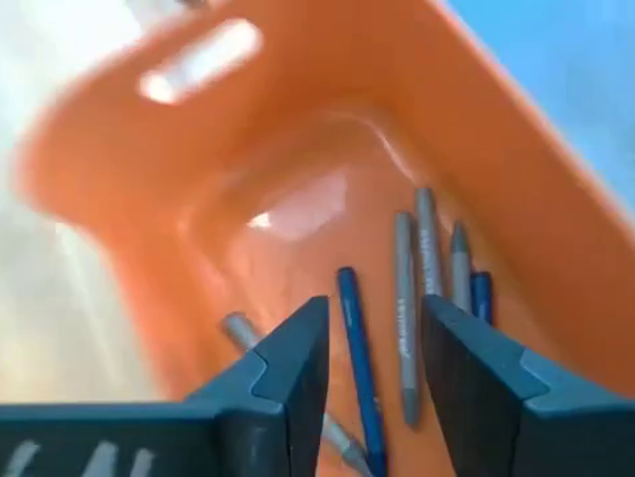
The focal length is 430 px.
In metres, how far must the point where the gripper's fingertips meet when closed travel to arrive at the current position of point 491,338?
0.034

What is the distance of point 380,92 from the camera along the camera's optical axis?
0.577 feet

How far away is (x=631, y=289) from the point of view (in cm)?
10.4

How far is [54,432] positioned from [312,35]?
0.154 metres

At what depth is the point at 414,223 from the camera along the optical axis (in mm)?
180

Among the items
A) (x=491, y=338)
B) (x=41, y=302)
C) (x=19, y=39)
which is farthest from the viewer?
(x=19, y=39)

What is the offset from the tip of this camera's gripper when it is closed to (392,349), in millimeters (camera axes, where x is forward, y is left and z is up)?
(62, -14, -25)

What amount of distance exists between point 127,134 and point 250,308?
84 mm

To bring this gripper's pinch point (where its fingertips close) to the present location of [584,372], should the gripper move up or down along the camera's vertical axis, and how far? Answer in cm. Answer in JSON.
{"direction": "down", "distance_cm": 2.9}

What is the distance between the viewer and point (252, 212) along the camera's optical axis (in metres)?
0.197

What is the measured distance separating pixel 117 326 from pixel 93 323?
13 millimetres

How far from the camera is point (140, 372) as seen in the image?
193 mm

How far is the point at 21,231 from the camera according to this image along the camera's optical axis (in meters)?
0.225

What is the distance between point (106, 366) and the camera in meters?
0.197

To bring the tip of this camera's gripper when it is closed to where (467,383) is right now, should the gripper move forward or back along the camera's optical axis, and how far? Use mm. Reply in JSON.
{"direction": "back", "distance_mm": 34}

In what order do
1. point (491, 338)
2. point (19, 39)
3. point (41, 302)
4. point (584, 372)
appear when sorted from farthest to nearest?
point (19, 39) → point (41, 302) → point (584, 372) → point (491, 338)

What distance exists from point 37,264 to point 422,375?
0.628 feet

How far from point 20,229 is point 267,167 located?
13.5 cm

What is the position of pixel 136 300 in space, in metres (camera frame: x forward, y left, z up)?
(0.157, 0.064, -0.022)

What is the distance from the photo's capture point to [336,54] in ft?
0.548

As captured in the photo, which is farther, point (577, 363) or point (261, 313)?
point (261, 313)

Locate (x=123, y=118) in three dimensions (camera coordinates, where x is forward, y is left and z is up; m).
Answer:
(0.155, 0.068, 0.042)

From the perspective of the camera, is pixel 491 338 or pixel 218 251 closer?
pixel 491 338

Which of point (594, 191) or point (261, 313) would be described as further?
point (261, 313)

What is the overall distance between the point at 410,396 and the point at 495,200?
7.9 cm

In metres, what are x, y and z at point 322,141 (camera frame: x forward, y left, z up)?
(0.195, -0.002, 0.044)

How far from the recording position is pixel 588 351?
0.451 feet
